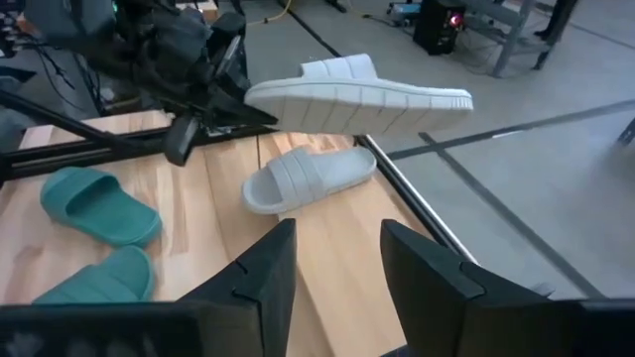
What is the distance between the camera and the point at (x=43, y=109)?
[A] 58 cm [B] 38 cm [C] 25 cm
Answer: [A] 58 cm
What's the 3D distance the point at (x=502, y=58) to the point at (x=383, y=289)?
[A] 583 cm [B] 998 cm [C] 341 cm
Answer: [C] 341 cm
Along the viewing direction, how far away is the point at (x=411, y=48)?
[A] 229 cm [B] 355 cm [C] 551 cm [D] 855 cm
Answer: [B] 355 cm
